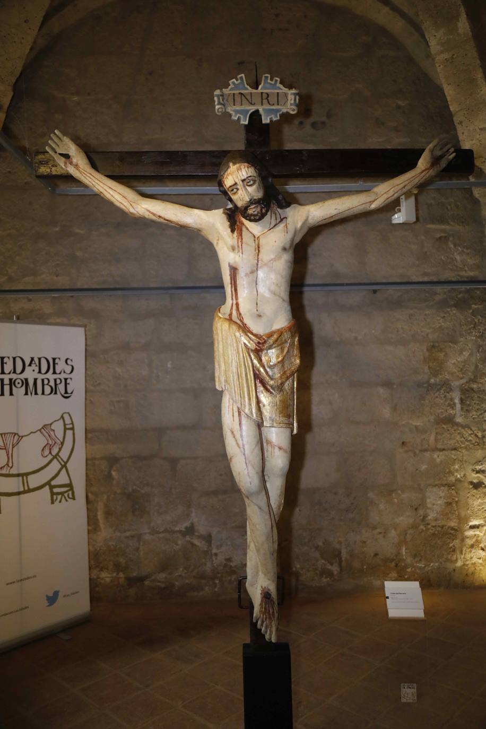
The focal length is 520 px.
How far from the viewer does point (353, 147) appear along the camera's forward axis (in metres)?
3.38

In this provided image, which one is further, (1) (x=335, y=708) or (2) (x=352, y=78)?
(2) (x=352, y=78)

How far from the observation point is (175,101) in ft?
10.9

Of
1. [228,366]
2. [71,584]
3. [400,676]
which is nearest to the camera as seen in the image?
[228,366]

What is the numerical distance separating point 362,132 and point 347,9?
0.83 m

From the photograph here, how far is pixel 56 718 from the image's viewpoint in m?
2.20

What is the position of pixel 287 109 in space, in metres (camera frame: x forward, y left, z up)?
(2.19, -0.19, 1.07)

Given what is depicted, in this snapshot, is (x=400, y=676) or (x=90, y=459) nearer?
(x=400, y=676)

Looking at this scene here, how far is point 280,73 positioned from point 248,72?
0.21 metres

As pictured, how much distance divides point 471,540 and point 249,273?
8.12 feet

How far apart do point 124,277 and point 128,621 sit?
2068 mm

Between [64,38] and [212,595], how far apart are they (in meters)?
3.66

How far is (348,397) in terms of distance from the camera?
3342 mm

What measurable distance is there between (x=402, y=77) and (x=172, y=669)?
374 cm

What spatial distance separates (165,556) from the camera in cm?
329

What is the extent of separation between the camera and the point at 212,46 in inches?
131

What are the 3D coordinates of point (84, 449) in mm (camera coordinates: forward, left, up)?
(3168, 963, -518)

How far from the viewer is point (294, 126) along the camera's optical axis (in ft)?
11.0

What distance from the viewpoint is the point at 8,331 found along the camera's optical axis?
113 inches

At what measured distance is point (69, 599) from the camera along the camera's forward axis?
9.86 feet

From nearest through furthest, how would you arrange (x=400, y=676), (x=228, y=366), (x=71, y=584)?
(x=228, y=366)
(x=400, y=676)
(x=71, y=584)

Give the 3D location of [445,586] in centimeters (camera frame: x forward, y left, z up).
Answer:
(336, -131, -143)

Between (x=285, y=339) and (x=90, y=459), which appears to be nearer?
(x=285, y=339)
